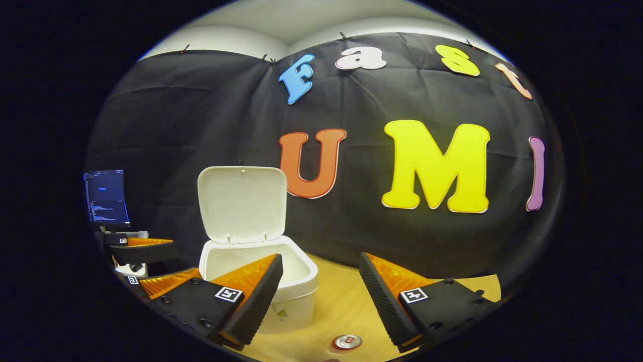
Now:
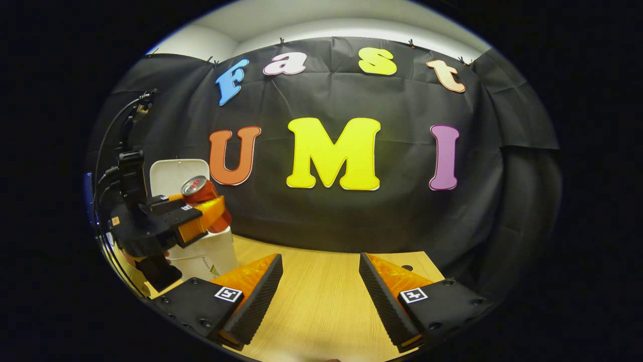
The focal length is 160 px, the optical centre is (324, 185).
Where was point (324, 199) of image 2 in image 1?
[426, 223]
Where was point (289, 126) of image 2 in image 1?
[386, 130]
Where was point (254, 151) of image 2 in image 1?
[338, 158]
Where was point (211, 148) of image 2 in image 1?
[282, 152]
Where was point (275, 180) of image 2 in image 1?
[365, 196]
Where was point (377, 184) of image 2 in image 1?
[486, 206]
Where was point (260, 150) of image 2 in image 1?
[345, 158]
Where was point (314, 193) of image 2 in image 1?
[414, 216]
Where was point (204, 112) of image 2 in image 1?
[270, 112]
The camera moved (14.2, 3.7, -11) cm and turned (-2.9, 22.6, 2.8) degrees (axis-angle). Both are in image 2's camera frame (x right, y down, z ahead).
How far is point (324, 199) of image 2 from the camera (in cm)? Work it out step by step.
Same point in image 1: (426, 223)
Lens distortion: too large to triangulate
Estimated depth ≈ 61.5 cm
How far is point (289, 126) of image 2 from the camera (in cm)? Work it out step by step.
Same point in image 1: (386, 130)
Lens distortion: too large to triangulate
Estimated depth ≈ 61.1 cm
